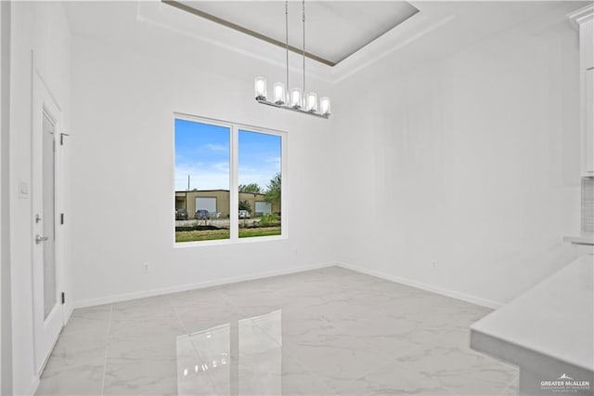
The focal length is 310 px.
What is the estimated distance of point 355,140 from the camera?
17.3 ft

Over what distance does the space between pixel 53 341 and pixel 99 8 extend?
308cm

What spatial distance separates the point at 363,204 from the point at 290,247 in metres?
1.42

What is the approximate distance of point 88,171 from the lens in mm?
3525

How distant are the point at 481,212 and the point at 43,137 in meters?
4.36

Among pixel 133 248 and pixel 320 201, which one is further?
pixel 320 201

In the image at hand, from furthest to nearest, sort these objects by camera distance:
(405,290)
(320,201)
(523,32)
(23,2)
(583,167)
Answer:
(320,201) → (405,290) → (523,32) → (583,167) → (23,2)

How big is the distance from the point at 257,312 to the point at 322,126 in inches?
140

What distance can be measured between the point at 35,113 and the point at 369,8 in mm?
3284

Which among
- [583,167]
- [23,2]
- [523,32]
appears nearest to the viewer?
[23,2]

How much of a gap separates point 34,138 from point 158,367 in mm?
1790

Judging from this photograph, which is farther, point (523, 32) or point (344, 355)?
point (523, 32)

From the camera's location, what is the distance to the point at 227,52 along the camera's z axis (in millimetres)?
3904

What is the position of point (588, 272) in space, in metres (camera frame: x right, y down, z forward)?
(0.89, 0.23, 0.94)

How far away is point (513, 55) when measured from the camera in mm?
3361

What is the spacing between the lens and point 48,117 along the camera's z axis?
253 cm

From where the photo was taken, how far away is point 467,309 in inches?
136

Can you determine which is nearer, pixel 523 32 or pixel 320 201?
pixel 523 32

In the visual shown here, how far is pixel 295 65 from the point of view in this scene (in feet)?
14.4

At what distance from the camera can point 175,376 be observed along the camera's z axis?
2119mm

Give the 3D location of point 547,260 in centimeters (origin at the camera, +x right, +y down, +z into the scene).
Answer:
(254, 64, 313)

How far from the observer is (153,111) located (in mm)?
3947

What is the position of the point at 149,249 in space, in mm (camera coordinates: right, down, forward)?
(-1867, 654, 3906)
